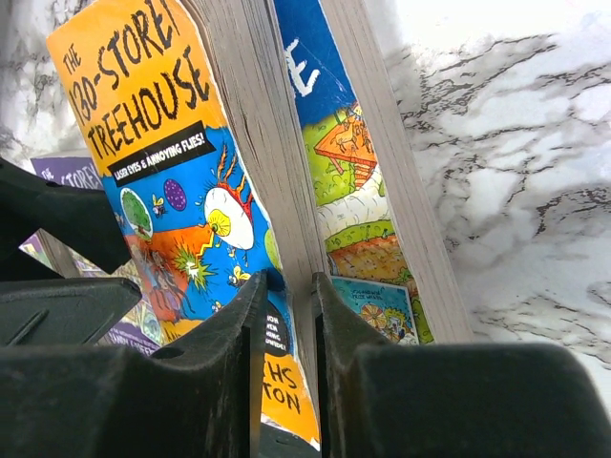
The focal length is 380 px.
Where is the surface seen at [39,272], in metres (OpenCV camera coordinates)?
(-0.167, 0.025, 0.230)

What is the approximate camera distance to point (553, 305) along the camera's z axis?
0.134m

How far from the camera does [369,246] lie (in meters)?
0.136

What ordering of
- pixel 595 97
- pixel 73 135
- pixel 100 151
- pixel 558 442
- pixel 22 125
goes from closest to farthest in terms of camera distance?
pixel 558 442 < pixel 595 97 < pixel 100 151 < pixel 73 135 < pixel 22 125

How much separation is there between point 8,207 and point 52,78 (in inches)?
4.71

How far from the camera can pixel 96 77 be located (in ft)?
0.514

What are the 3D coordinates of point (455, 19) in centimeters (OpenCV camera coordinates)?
(4.7, -6.7, 11.7)

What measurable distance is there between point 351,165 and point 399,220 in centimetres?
2.5

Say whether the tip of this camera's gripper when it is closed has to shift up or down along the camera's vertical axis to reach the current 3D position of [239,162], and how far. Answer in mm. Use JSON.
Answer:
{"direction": "up", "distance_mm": 43}

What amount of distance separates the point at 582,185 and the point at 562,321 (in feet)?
0.167

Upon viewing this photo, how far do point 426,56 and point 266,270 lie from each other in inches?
3.73

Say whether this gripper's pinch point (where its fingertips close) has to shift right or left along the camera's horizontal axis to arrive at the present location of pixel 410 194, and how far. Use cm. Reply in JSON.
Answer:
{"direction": "right", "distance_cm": 4.2}

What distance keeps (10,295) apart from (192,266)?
0.228 ft

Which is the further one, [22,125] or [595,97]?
[22,125]

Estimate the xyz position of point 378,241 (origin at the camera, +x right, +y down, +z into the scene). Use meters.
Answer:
(0.025, 0.004, 0.133)

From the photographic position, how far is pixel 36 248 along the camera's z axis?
34.7 centimetres

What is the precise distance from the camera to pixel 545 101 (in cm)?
11.2

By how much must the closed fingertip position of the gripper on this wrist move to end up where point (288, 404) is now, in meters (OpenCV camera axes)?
(-0.003, 0.060, 0.022)

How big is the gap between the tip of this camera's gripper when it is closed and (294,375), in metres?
0.043

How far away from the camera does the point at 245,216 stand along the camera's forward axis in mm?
139

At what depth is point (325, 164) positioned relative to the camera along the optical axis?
0.133 meters

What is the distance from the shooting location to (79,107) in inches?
6.86

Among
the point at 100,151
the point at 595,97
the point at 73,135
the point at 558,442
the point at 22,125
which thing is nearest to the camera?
the point at 558,442

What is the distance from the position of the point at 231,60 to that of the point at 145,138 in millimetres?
61

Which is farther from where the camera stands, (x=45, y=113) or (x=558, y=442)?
(x=45, y=113)

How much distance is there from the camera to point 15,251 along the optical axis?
22.0cm

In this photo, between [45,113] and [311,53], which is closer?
[311,53]
